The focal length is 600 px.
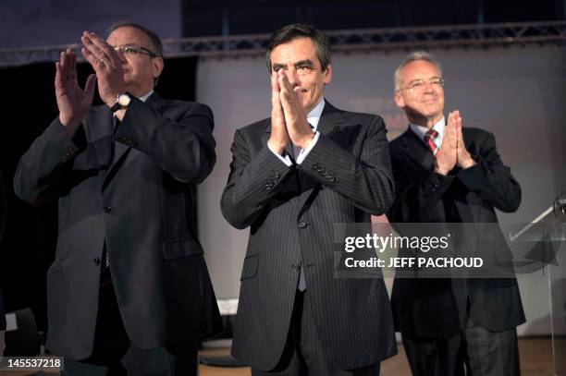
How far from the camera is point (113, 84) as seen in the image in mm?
2031

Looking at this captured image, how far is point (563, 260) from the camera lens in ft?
6.77

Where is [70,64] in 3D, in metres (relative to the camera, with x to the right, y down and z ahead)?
(-0.75, -0.44, 2.13)

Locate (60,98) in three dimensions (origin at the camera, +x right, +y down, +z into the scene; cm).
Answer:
(-77, -31, 210)

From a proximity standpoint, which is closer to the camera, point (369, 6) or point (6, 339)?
point (6, 339)

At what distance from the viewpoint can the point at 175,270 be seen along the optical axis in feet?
6.77

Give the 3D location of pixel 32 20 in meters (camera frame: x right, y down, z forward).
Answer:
(-1.87, -1.25, 4.52)

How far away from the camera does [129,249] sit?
2.03 m

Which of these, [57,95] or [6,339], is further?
[6,339]

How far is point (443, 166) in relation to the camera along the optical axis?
2.58 metres

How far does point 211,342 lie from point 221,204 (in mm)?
5145

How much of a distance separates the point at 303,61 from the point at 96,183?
85cm

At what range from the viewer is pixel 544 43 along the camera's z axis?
6.55 m

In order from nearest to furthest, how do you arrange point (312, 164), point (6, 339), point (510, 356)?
point (312, 164) → point (510, 356) → point (6, 339)

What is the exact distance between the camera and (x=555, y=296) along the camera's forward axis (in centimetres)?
213

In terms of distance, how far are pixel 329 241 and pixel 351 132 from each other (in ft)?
1.35

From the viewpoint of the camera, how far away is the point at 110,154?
2162 mm

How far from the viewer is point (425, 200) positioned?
8.53 feet

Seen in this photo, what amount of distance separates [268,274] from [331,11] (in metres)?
4.82

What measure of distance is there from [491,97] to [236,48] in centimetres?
286

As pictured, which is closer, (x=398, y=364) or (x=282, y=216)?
(x=282, y=216)

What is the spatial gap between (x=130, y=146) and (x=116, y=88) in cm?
21

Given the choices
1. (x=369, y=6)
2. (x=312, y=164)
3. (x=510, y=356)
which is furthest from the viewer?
(x=369, y=6)
